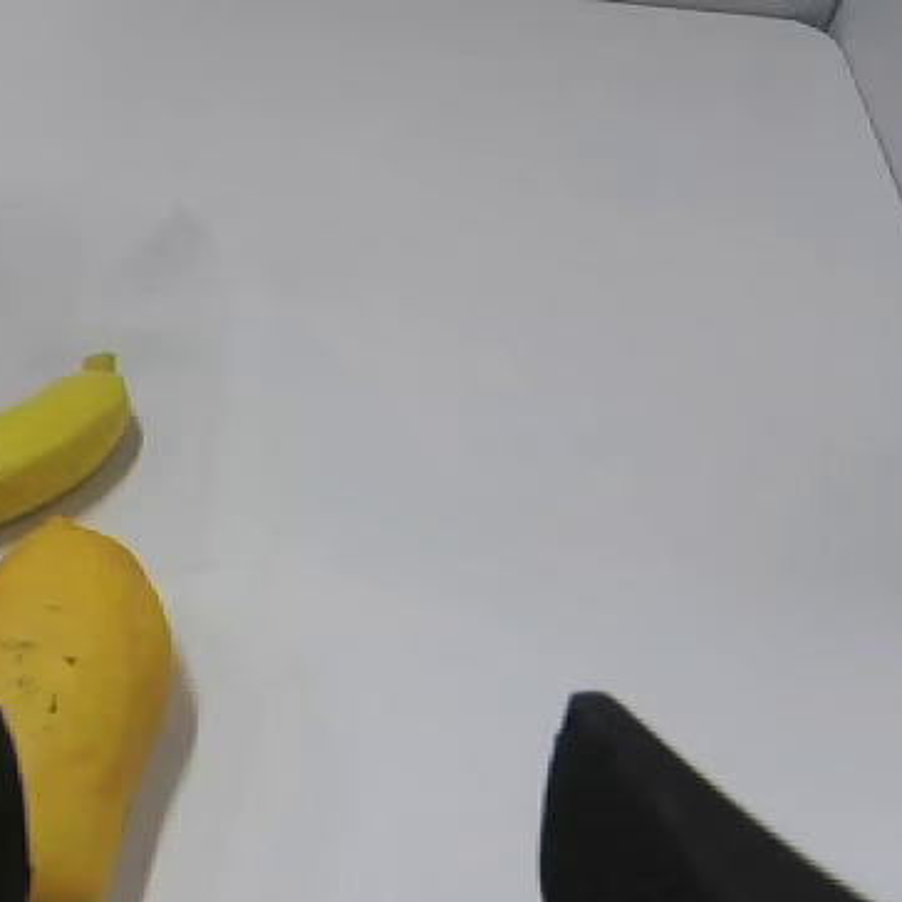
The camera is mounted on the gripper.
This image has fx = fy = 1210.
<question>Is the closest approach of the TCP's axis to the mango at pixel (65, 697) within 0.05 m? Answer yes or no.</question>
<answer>No.</answer>
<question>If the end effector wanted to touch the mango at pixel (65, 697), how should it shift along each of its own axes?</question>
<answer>0.056 m left, 0.093 m down, 0.174 m forward.</answer>
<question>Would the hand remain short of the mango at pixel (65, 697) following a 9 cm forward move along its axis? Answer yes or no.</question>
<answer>Yes.</answer>
